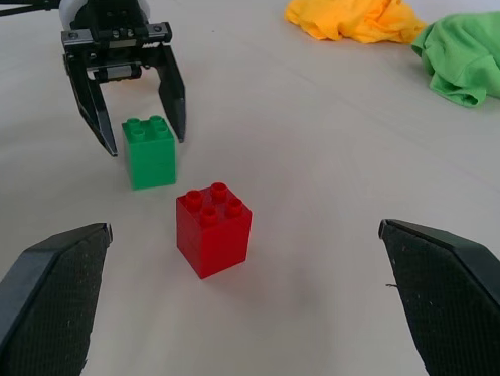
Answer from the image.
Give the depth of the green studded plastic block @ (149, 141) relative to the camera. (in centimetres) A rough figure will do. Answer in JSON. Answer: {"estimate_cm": 27}
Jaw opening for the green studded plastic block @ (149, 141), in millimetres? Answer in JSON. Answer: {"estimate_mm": 32}
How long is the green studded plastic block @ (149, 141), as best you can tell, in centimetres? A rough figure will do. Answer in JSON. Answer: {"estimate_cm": 5}
